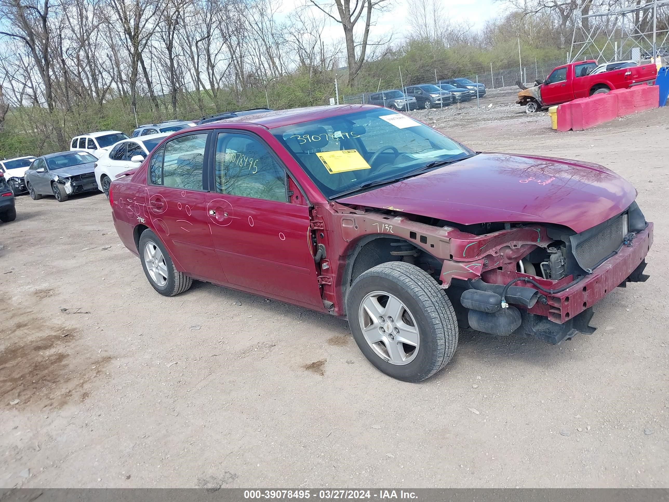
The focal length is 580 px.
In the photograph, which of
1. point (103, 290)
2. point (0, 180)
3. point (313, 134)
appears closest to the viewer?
point (313, 134)

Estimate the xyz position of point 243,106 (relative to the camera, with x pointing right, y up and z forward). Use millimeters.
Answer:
(-5637, 8951, 35688)

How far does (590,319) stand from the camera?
151 inches

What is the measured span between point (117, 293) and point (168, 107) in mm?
36760

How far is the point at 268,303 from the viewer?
5.56m

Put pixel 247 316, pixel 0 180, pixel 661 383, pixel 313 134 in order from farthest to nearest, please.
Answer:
pixel 0 180 → pixel 247 316 → pixel 313 134 → pixel 661 383

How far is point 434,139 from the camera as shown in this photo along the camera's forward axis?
4.95 meters

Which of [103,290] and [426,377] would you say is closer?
[426,377]

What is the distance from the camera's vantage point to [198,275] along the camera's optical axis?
5.45m

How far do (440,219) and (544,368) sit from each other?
1222 millimetres

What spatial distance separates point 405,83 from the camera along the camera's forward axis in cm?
4081

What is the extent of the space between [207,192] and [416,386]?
238 centimetres

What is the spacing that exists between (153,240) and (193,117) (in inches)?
1304

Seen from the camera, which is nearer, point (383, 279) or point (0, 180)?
point (383, 279)

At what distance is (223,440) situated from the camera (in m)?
3.44

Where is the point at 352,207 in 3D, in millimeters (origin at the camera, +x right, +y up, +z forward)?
(119, 290, 3846)

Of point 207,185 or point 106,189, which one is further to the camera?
point 106,189

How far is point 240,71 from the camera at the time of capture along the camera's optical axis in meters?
42.6

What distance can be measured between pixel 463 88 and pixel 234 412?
35152 mm

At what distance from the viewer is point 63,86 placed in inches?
1511

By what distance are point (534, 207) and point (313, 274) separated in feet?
5.16

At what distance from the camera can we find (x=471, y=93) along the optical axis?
35.6 metres

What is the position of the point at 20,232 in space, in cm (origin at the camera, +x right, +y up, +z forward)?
(-660, 38, 1213)
